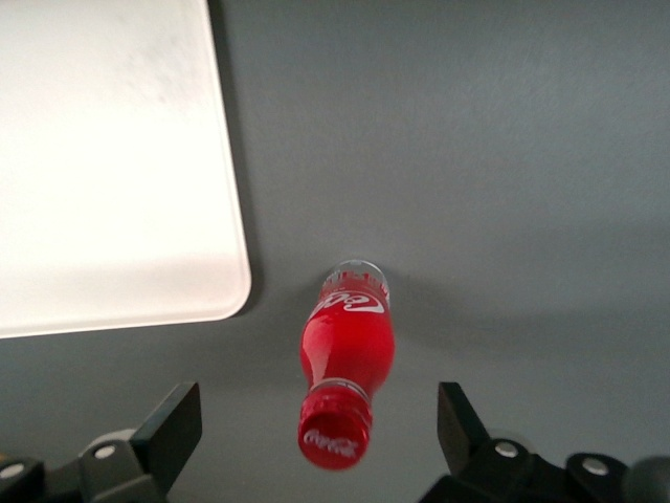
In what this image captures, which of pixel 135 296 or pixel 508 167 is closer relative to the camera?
pixel 508 167

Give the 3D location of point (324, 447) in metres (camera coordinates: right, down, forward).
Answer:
(-0.005, 0.068, 0.140)

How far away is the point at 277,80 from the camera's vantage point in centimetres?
28.8

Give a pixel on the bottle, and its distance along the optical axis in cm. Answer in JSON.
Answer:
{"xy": [345, 357], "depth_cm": 17.6}

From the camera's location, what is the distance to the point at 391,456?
0.341m

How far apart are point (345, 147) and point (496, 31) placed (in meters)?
0.129

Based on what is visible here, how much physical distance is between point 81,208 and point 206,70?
0.145 m

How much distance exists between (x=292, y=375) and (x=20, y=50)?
317 millimetres

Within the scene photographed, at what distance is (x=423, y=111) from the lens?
28.7cm

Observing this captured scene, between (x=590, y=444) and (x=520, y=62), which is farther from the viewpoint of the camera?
(x=590, y=444)

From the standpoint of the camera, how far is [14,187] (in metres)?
0.312

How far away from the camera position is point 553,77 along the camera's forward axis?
27.8 centimetres

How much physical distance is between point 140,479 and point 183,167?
0.261 meters

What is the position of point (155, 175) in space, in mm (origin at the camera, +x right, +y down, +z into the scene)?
(-140, -58, 305)

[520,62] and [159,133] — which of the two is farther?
[159,133]

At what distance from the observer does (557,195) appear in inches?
11.54

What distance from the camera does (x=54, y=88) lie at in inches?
11.63

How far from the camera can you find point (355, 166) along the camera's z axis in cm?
29.7
